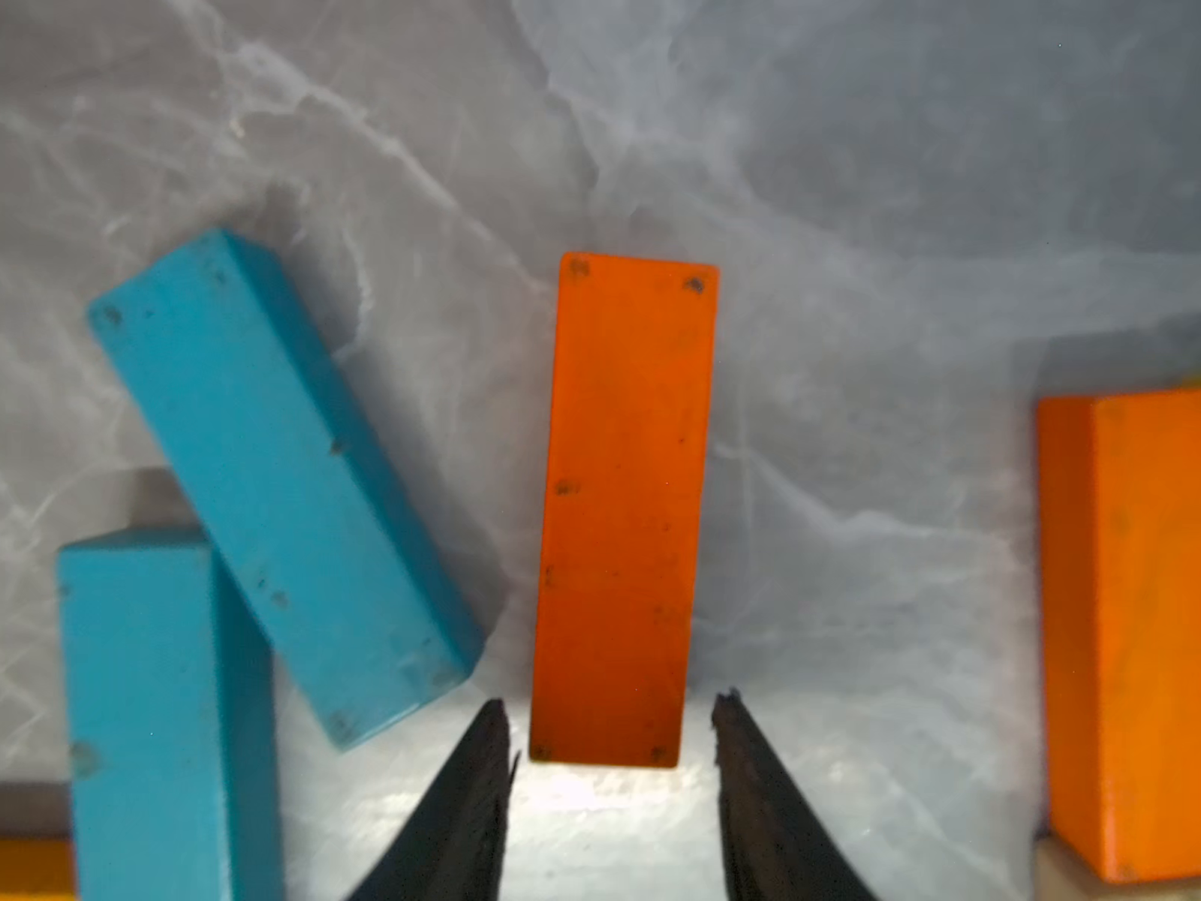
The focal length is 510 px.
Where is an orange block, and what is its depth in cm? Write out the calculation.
Pixel: (637, 308)
Edge pixels: (545, 505), (698, 516)
Span in the image = √((698 - 545)² + (516 - 505)²) = 153 px
True span ≈ 2.7 cm
Depth = focal length · true span / span in the image = 510 · 2.7 / 153 = 9.0 cm
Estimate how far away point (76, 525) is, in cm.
10.9
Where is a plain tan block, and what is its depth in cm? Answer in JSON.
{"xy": [1058, 858], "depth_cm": 10.8}
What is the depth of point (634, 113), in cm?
10.6
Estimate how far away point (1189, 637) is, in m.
0.098
